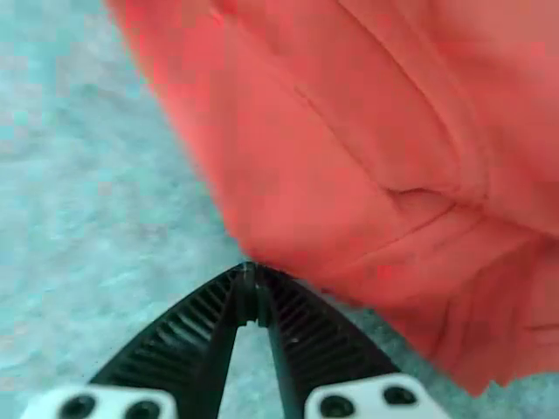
point (331, 311)-to-point (107, 215) depth gap: 0.022 meters
sensor-to-point (172, 153) distance: 0.126 meters
point (280, 353) or point (162, 87) nearer camera: point (280, 353)
